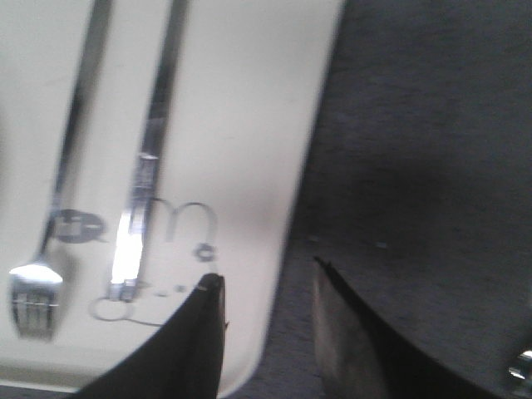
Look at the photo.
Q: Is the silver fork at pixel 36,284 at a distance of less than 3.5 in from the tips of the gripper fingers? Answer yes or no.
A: no
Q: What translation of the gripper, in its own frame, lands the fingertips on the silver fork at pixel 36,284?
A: 4.7 in left, 1.9 in down, 3.2 in forward
